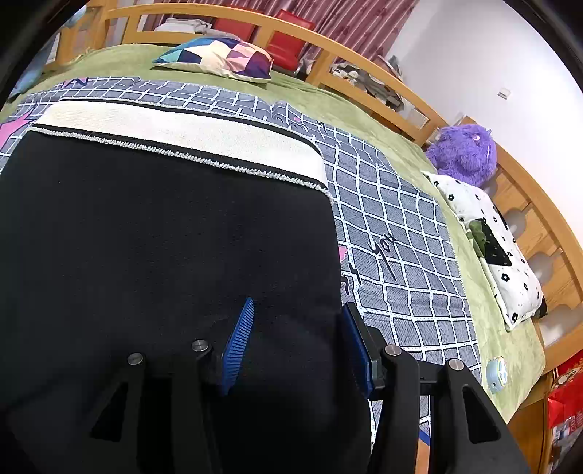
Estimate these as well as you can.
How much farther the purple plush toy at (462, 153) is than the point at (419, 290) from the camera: 501 mm.
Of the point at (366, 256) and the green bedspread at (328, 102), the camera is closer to the point at (366, 256).
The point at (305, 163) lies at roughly 145 mm from the camera.
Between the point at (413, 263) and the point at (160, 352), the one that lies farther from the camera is the point at (413, 263).
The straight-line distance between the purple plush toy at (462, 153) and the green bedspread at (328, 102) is 657 mm.
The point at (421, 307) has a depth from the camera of 236 mm.
